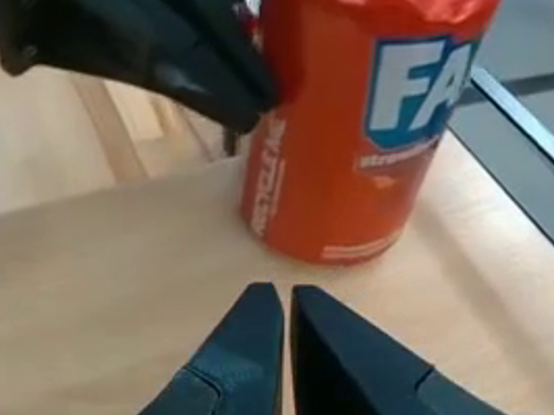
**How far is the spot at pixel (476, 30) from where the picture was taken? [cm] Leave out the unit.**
18.4

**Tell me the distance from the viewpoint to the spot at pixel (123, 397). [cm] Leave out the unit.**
20.3

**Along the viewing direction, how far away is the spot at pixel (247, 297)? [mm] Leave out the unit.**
99

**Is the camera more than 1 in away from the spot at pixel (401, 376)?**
yep

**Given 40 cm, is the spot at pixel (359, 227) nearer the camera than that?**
yep

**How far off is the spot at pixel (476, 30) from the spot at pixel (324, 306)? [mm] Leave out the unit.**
117

